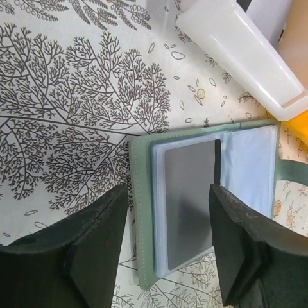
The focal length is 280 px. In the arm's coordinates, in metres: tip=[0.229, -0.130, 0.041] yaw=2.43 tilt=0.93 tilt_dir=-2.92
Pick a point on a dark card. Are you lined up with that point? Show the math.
Dark card: at (189, 199)
Where the gripper would land, going straight down: (144, 181)
Offset right in the picture ≈ 0.034 m
Offset up in the picture ≈ -0.017 m
Picture right, in the arm's axes = (cos(yaw), sin(yaw)) = (cos(2.43), sin(2.43)) = (-0.757, 0.653)
Picture up, in the arm's axes = (-sin(yaw), cos(yaw)) = (-0.653, -0.757)
Move = offset right × picture right + offset up × picture up = 0.034 × (-0.757, 0.653) + (-0.017) × (-0.653, -0.757) = (-0.015, 0.035) m
Goal = tip + move = (0.229, -0.130) + (-0.015, 0.035) = (0.214, -0.095) m
Distance to move = √((-0.015)² + 0.035²) = 0.038 m
Lined up (within 0.02 m)? 0.038 ≥ 0.02, so no
